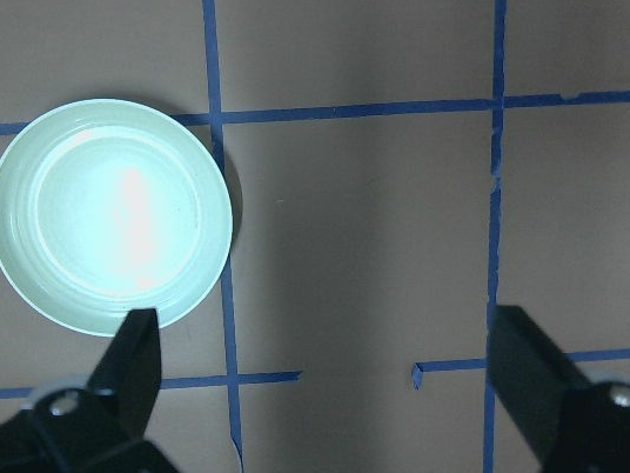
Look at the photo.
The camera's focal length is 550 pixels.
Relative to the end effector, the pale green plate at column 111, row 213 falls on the left.
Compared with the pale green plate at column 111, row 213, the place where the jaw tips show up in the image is lower.
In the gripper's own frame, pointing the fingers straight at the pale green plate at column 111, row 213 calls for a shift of 16.3 cm to the left and 4.4 cm down.
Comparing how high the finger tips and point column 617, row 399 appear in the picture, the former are higher.
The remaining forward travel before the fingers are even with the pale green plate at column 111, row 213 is 29.9 cm.
